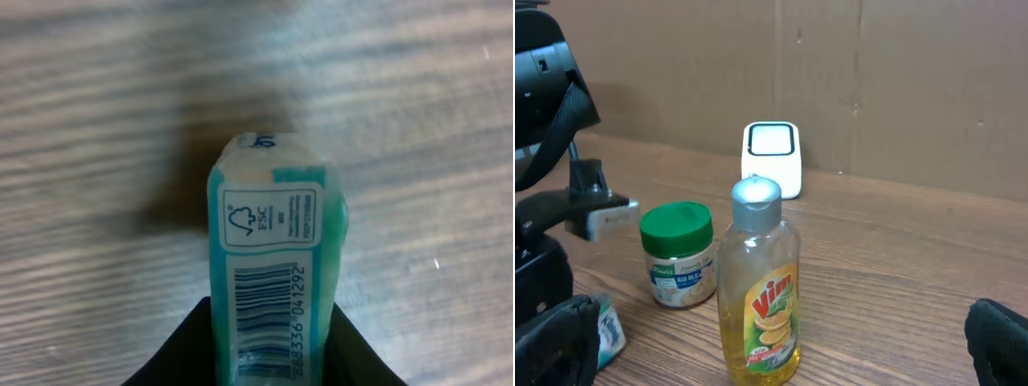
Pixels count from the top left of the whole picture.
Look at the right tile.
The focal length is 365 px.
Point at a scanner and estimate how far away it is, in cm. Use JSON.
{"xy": [772, 155], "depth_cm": 55.1}
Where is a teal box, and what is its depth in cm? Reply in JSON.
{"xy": [607, 330], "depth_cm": 28.7}
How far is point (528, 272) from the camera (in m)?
0.208
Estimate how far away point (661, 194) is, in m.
0.579
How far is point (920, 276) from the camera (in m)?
0.398
